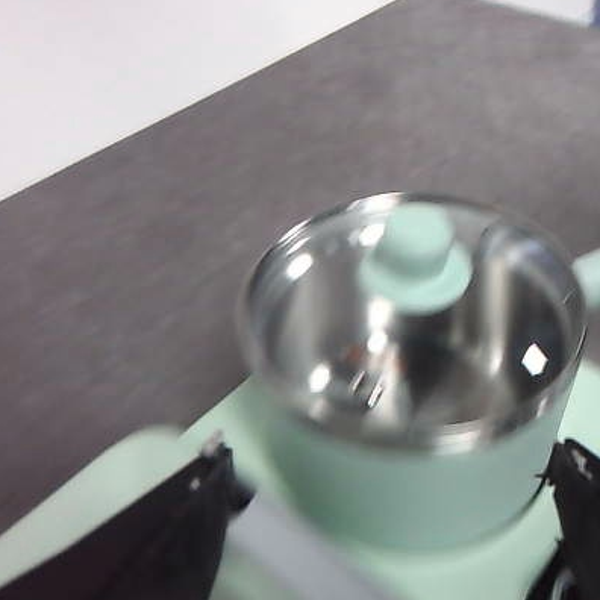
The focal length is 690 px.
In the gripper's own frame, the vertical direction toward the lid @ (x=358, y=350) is down.
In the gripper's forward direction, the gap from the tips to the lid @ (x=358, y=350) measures 7.8 inches.
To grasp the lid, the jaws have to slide left.
